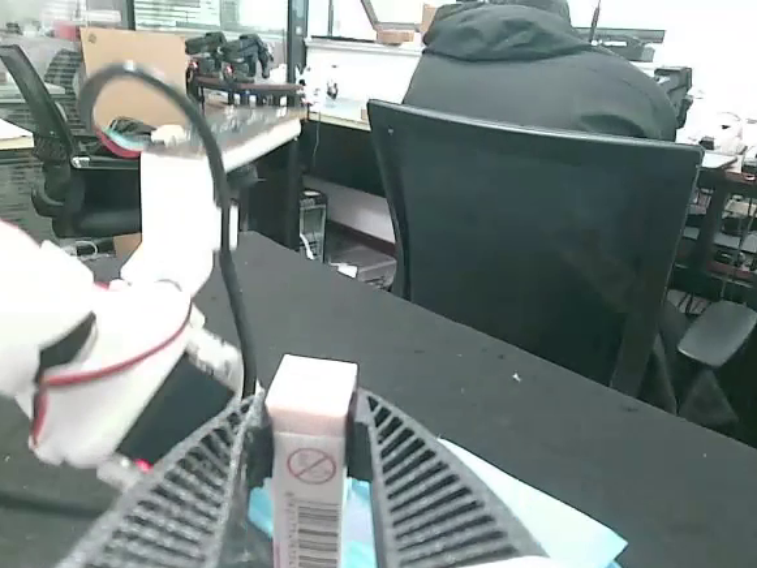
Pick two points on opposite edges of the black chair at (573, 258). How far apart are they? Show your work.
Actual size ≈ 35.2 cm
Edge pixels: (397, 233), (670, 272)
Apparent size = √((670 - 397)² + (272 - 233)²) = 276 px
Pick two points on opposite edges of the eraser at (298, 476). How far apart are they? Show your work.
Actual size ≈ 1.6 cm
Edge pixels: (273, 474), (346, 480)
Apparent size = √((346 - 273)² + (480 - 474)²) = 73 px
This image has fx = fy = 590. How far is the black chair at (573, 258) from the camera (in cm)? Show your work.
Depth = focal length · actual size / apparent size = 590 · 35.2 / 276 = 75.2 cm
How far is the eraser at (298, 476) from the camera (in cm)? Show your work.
Depth = focal length · actual size / apparent size = 590 · 1.6 / 73 = 12.9 cm
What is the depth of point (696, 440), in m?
0.41
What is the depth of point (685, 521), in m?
0.35
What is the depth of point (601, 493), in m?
0.36
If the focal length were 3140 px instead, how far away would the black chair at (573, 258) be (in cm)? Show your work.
Depth = focal length · actual size / apparent size = 3140 · 35.2 / 276 = 400.5 cm
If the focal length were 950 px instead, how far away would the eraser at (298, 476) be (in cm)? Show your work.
Depth = focal length · actual size / apparent size = 950 · 1.6 / 73 = 20.8 cm
